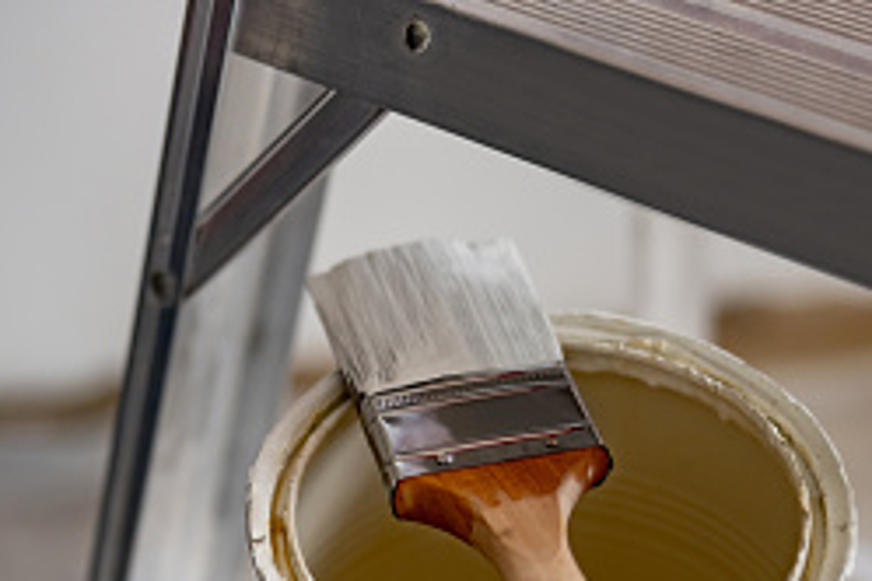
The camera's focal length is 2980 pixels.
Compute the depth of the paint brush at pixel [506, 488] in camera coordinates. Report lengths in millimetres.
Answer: about 809 millimetres
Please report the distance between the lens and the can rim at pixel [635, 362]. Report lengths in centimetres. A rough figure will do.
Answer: about 87 centimetres
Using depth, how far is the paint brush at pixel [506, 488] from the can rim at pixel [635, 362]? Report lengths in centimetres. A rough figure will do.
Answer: about 8 centimetres
